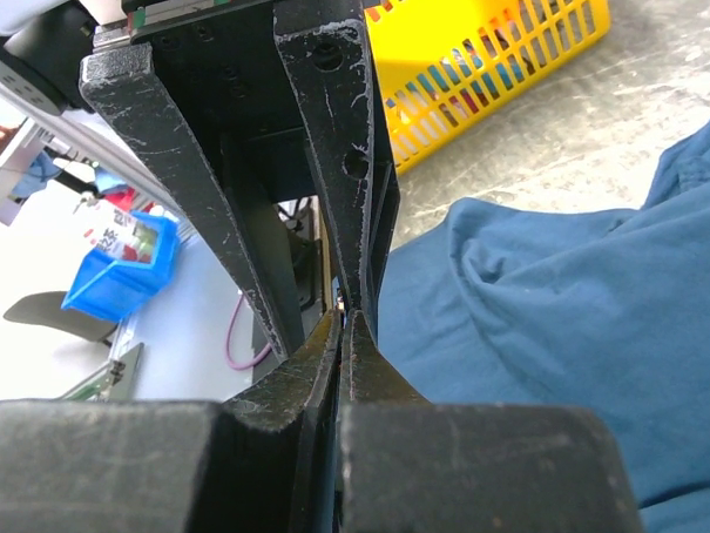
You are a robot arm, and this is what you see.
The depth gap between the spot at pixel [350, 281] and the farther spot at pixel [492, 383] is twenty-two centimetres.
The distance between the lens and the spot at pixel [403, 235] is fifty-six centimetres.
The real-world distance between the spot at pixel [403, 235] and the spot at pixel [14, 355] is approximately two hundred sixty-two centimetres.
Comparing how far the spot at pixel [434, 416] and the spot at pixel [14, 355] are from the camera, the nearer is the spot at pixel [434, 416].
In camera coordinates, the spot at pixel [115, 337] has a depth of ninety-eight centimetres.
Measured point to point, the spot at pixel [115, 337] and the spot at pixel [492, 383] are eighty-seven centimetres apart.
